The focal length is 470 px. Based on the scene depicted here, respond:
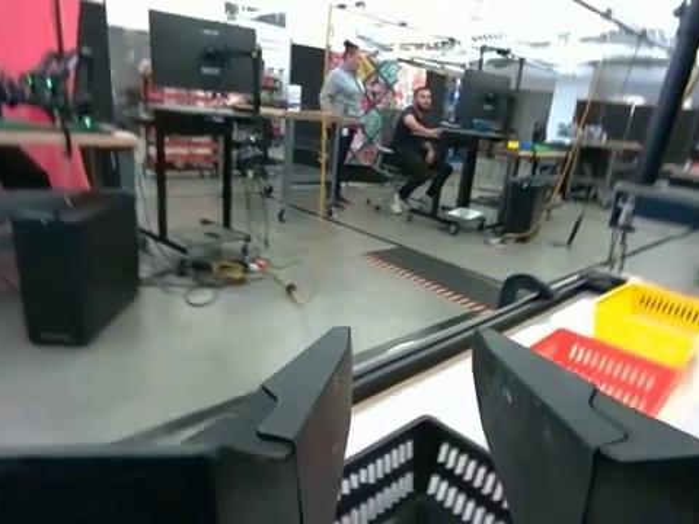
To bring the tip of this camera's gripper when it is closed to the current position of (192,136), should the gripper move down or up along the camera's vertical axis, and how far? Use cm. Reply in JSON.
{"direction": "up", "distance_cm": 84.0}

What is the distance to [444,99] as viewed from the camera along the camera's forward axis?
4714 mm

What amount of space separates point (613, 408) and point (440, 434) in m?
0.25

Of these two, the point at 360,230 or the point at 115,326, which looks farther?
the point at 360,230

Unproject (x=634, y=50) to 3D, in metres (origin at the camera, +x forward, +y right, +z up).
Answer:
(4.624, 2.879, 2.144)

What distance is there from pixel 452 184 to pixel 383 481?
5.05 metres

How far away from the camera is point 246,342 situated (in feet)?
7.37

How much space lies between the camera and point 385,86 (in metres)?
4.81

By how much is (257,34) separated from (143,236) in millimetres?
1594

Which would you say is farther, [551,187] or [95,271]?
[551,187]

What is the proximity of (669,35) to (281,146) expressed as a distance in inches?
156.03

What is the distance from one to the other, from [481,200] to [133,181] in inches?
141.84

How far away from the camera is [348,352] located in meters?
0.09

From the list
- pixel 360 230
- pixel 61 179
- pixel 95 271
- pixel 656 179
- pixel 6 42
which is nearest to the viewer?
pixel 656 179

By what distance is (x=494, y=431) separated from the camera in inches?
3.52

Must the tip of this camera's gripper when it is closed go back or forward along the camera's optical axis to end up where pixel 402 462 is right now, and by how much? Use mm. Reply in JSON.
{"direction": "forward", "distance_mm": 187}

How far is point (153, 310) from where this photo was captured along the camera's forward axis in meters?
2.47

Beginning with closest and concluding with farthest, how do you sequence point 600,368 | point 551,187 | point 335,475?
point 335,475 → point 600,368 → point 551,187

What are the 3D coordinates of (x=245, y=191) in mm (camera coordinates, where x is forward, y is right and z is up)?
(4759, -1032, 702)

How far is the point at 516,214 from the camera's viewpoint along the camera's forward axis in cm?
448.0

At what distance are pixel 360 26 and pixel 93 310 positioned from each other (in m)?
4.26

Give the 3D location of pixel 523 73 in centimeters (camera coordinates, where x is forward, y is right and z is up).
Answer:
(494.9, 185.6, 201.0)

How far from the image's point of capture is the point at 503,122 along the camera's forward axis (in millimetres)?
4585

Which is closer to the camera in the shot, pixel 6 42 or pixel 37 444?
pixel 37 444

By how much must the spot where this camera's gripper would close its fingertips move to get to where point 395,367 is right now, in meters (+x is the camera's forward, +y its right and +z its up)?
(0.338, 0.029, -0.080)

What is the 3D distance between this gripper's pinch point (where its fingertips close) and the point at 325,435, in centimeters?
4.0

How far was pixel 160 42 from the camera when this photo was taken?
111.67 inches
